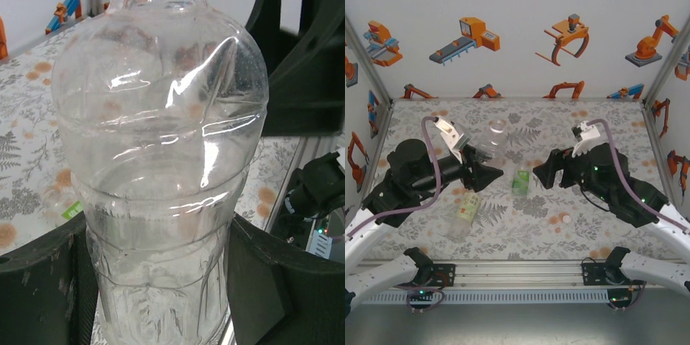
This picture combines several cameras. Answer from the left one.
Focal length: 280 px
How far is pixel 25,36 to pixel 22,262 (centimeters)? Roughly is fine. Roughly 84 cm.
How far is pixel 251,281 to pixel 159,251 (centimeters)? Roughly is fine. Roughly 4 cm.
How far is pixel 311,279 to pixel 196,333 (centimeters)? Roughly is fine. Roughly 5 cm.
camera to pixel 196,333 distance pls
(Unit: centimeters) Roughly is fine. I'd estimate 9 cm.
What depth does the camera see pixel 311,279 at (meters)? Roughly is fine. 0.05 m from the camera.
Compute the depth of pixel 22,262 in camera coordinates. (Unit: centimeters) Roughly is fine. Approximately 7 cm.
